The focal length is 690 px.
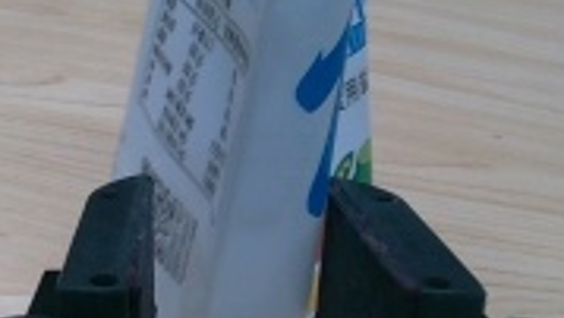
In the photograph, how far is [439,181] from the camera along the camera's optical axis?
0.27 meters

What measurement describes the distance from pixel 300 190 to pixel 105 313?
29mm

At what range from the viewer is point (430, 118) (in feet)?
1.00

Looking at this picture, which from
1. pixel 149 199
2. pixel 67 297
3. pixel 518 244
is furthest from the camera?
pixel 518 244

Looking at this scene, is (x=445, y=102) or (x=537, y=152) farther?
(x=445, y=102)

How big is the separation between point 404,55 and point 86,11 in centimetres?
15.8

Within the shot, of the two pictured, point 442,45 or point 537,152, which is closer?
point 537,152

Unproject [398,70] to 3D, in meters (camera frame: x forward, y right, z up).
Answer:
(0.335, 0.053, 0.040)

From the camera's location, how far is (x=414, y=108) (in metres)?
0.31

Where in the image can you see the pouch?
[256,118]

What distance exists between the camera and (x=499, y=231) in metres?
0.25

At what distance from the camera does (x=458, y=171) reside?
0.28m

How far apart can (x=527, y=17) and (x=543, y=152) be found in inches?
5.20

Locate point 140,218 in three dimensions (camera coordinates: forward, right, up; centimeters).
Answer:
(9.0, -1.9, -0.8)

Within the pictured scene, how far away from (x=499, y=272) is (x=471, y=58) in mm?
148

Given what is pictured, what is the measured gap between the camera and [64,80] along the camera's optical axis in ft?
0.94

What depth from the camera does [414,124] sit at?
0.30m

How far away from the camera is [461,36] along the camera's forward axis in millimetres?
374
